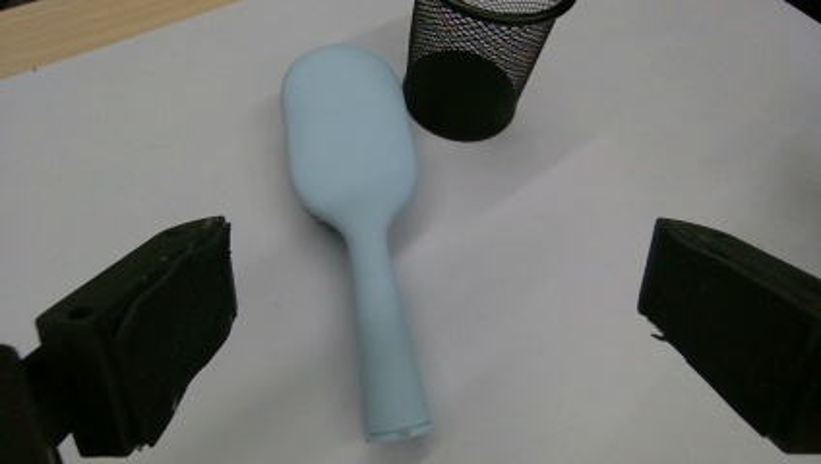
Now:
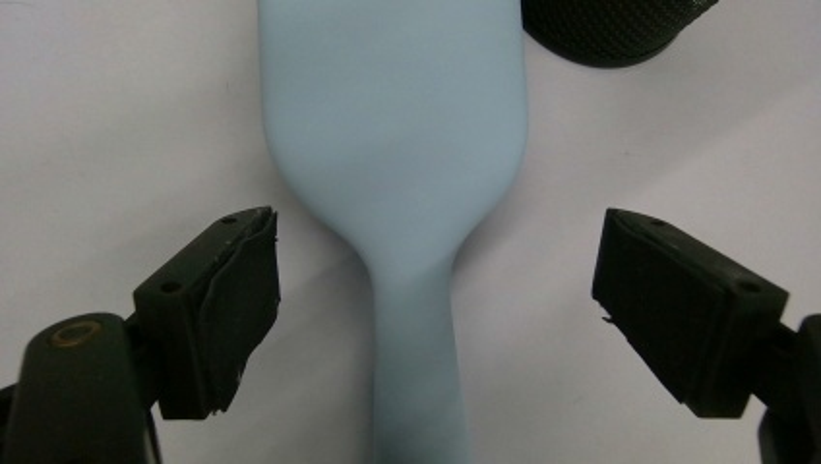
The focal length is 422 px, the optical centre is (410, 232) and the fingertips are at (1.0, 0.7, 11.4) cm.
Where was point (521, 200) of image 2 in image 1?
[428, 214]
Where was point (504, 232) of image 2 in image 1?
[421, 231]
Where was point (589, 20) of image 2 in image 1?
[454, 111]
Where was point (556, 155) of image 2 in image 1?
[446, 189]
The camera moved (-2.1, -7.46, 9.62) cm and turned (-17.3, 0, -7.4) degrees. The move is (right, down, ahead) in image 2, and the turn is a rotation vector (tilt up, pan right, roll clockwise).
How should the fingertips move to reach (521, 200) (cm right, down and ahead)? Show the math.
In image 1: (428, 214)
Lens distortion: small
With the camera's turn undone = (428, 214) rotated by (17.3, 0, 7.4) degrees = (440, 84)
Disparity in y = 84 - 200 = -116 px
Pixels from centre = 84 - 232 = -148 px
Depth = (focal length * move down - pixels from centre * move ahead) / disparity = (422 * (-7.46) - (-148) * 9.62) / (-116) = (-3148.12 - (-1423.76)) / (-116) = -1724.36 / (-116) = 14.9 cm
Right of the camera = (x - centre x) * depth / focal length = (521 - 410) * 14.9 / 422 = 3.9 cm
Down from the camera = (y - centre y) * depth / focal length = (200 - 232) * 14.9 / 422 = -1.1 cm
From the fingertips = (right, down, depth) - fingertips = (3.9, -1.1, 14.9) - (1.0, 0.7, 11.4) = (2.9, -1.8, 3.5) cm
Would the fingertips close on that exact spot? no
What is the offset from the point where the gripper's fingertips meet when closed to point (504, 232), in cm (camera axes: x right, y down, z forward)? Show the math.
In image 1: (421, 231)
Lens distortion: small
With the camera's turn undone = (421, 231) rotated by (17.3, 0, 7.4) degrees = (430, 101)
Disparity in y = 101 - 232 = -131 px
Pixels from centre = 101 - 232 = -131 px
Depth = (focal length * move down - pixels from centre * move ahead) / disparity = (422 * (-7.46) - (-131) * 9.62) / (-131) = (-3148.12 - (-1260.22)) / (-131) = -1887.9 / (-131) = 14.4 cm
Right of the camera = (x - centre x) * depth / focal length = (504 - 410) * 14.4 / 422 = 3.2 cm
Down from the camera = (y - centre y) * depth / focal length = (232 - 232) * 14.4 / 422 = 0.0 cm
From the fingertips = (right, down, depth) - fingertips = (3.2, 0.0, 14.4) - (1.0, 0.7, 11.4) = (2.2, -0.7, 3.0) cm
Would the fingertips close on that exact spot? no
